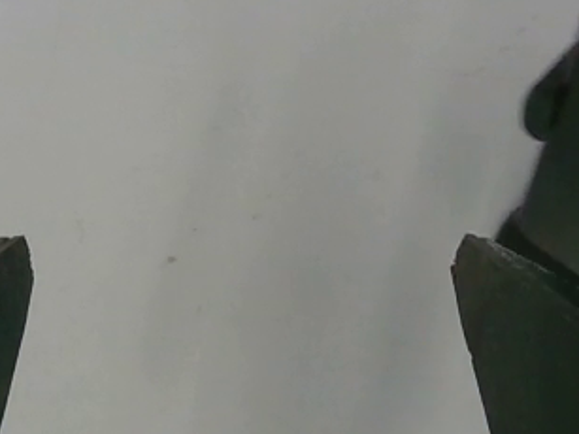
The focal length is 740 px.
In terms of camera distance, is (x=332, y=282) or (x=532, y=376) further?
(x=332, y=282)

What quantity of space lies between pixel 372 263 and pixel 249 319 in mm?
77

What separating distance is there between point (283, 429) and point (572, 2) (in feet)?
0.958

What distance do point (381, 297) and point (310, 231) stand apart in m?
0.056

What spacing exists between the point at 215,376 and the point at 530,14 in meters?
0.278

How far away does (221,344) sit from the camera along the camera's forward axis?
0.426 metres

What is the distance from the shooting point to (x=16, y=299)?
0.458ft

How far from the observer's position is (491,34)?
0.435m

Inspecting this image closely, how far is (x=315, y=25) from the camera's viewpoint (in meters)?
0.464

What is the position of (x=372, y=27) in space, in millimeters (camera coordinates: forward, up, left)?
(454, 118, -51)

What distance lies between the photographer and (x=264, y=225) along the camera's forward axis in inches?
17.25

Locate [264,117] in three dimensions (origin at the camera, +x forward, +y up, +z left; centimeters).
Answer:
(45.6, 6.2, 1.6)

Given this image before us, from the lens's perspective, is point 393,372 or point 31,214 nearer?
point 393,372

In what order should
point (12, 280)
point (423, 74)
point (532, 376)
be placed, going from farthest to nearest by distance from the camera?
point (423, 74), point (12, 280), point (532, 376)

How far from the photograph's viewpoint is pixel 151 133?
47.3cm

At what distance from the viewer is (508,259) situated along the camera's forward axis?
0.129 meters

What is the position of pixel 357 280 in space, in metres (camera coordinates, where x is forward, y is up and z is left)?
(0.417, -0.035, -0.037)

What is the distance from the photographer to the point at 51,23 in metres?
0.516

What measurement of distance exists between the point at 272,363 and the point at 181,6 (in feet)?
0.806

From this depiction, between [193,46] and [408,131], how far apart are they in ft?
0.510

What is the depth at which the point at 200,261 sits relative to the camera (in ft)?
1.450

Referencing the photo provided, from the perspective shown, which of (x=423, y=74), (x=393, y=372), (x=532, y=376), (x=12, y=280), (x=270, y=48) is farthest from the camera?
(x=270, y=48)

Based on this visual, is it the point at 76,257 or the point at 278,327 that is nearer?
the point at 278,327
